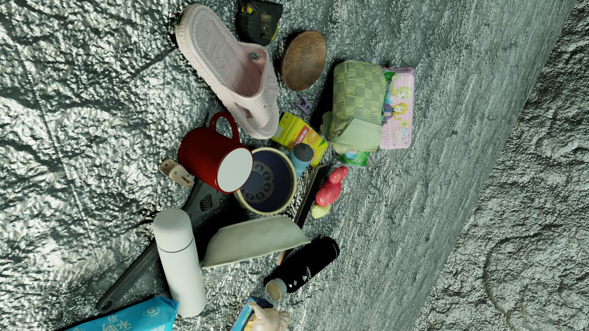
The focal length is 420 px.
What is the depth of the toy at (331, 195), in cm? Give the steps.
Edges: (346, 166), (312, 217)
Real span parallel to the image plane ≈ 13.6 cm
Span in pixels = √((346 - 312)² + (217 - 166)²) = 61 px
Distance from the camera = focal length × real span / span in pixels = 420 × 13.6 / 61 = 93.6 cm
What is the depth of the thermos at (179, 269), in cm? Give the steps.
Edges: (166, 208), (195, 315)
Real span parallel to the image plane ≈ 16.8 cm
Span in pixels = √((195 - 166)² + (315 - 208)²) = 111 px
Distance from the camera = focal length × real span / span in pixels = 420 × 16.8 / 111 = 63.6 cm
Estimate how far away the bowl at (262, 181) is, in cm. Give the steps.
Edges: (279, 150), (253, 212)
Real span parallel to the image plane ≈ 11.5 cm
Span in pixels = √((279 - 253)² + (212 - 150)²) = 67 px
Distance from the camera = focal length × real span / span in pixels = 420 × 11.5 / 67 = 72.1 cm
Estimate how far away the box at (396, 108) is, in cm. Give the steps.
Edges: (398, 67), (396, 148)
Real span parallel to the image plane ≈ 20.1 cm
Span in pixels = √((398 - 396)² + (148 - 67)²) = 81 px
Distance from the camera = focal length × real span / span in pixels = 420 × 20.1 / 81 = 104.2 cm
